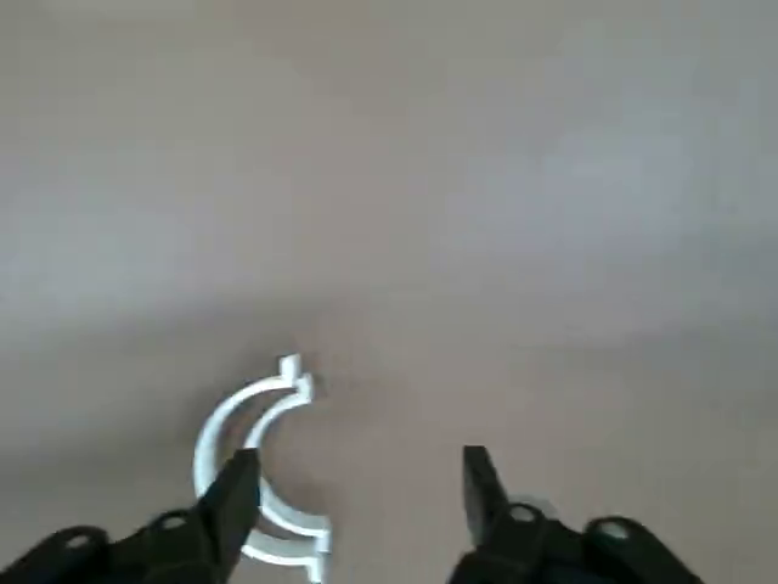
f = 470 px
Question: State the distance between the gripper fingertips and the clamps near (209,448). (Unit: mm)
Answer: 314 mm away.

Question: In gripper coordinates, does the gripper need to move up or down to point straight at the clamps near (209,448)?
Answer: Move down.

